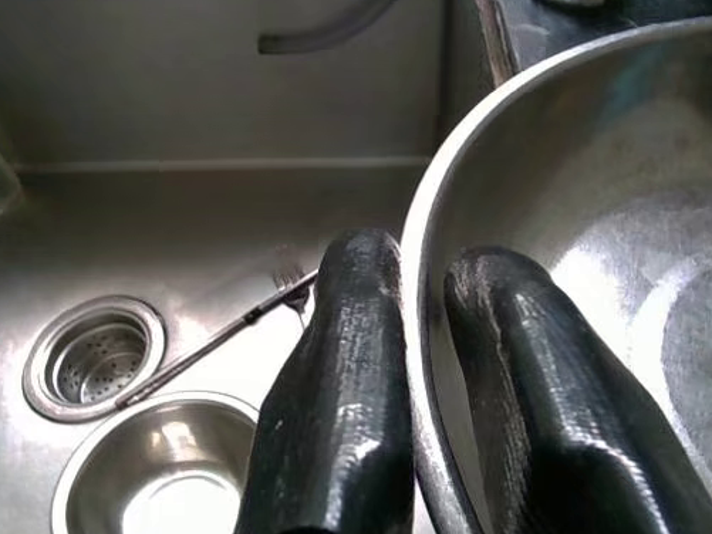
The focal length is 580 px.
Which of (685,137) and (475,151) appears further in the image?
(685,137)

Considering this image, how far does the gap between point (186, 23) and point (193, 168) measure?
0.145 meters

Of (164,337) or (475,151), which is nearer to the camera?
(475,151)

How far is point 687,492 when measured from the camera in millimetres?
58

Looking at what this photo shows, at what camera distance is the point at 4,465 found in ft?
1.215

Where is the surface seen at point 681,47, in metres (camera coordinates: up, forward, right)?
(0.055, 0.141, 0.081)

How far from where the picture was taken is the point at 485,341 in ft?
0.246

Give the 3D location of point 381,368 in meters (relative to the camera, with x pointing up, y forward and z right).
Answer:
(-0.012, 0.066, 0.003)

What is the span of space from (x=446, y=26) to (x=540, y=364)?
14.25 inches

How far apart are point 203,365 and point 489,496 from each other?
360 mm

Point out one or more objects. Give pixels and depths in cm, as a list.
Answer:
- fork (294, 296): 43.1 cm
- small steel bowl (157, 502): 34.8 cm

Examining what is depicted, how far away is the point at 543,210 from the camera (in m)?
0.143

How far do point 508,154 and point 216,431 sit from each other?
291mm

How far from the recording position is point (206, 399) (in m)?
0.358

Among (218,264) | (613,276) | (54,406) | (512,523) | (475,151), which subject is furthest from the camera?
(218,264)

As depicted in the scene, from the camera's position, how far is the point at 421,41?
41.9cm

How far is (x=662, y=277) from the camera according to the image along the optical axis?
142 millimetres

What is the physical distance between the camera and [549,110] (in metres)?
0.133
